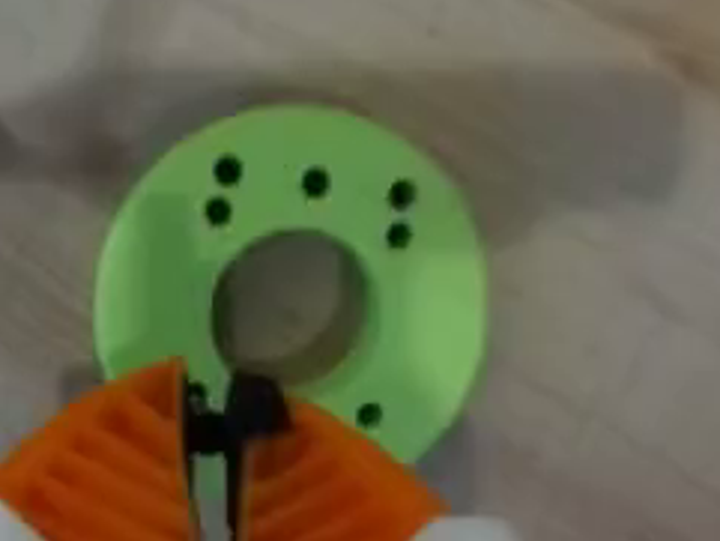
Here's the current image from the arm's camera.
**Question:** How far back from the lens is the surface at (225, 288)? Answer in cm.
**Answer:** I'd estimate 25.2 cm.

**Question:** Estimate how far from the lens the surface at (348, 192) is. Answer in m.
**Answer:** That's 0.239 m.

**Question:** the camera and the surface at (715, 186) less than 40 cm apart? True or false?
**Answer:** true

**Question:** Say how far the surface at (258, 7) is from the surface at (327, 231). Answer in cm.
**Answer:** Straight line: 5.4 cm.

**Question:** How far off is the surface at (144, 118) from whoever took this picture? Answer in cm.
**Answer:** Roughly 24.6 cm from the viewpoint.

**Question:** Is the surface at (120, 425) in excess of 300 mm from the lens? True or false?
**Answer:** false

